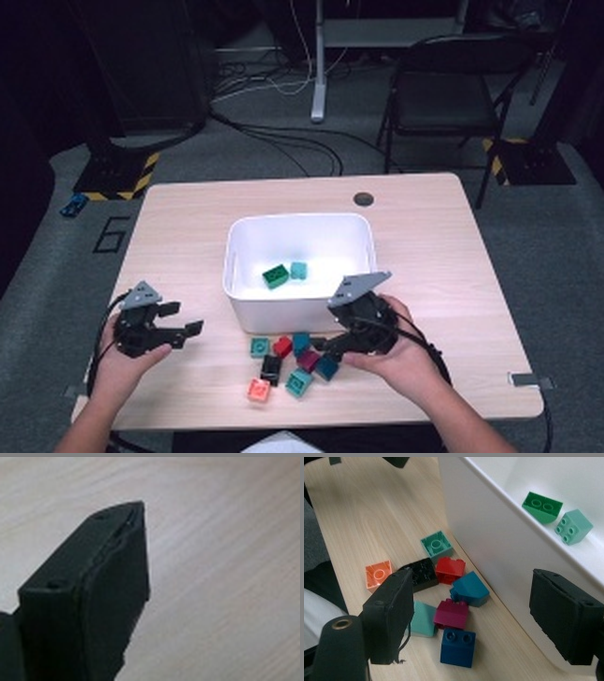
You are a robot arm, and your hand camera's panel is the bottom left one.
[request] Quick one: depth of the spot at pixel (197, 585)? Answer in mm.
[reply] Roughly 175 millimeters.
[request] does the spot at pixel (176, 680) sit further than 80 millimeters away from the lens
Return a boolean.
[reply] True
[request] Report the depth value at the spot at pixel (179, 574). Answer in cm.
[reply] The camera is 17.7 centimeters from the spot at pixel (179, 574).
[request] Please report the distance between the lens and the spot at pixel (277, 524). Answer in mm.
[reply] Its depth is about 182 millimeters.
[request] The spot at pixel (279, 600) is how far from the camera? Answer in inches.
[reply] Estimated at 6.7 inches.
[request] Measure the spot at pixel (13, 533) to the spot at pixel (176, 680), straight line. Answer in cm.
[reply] Roughly 8.3 centimeters.
